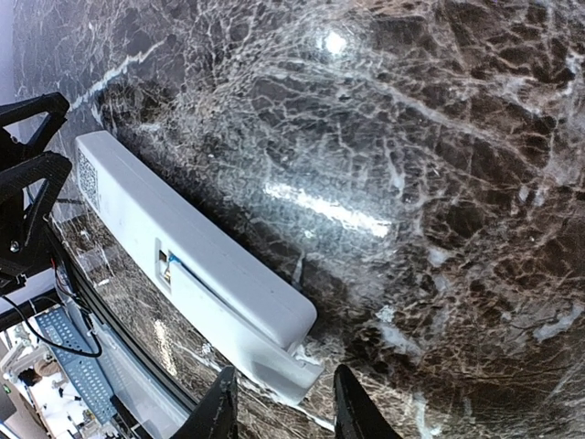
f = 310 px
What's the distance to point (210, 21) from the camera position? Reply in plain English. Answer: Along the camera's viewing axis, point (210, 21) is 8.6 cm out.
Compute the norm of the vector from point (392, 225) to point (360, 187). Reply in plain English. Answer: The vector from point (392, 225) to point (360, 187) has a length of 1.2 cm.
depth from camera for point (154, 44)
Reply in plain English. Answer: The camera sees point (154, 44) at a depth of 10.6 cm.
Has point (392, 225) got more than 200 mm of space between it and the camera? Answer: no
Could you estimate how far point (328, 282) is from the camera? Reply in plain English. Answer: The z-distance from the camera to point (328, 282) is 9.3 cm.
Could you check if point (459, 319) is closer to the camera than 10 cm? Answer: yes
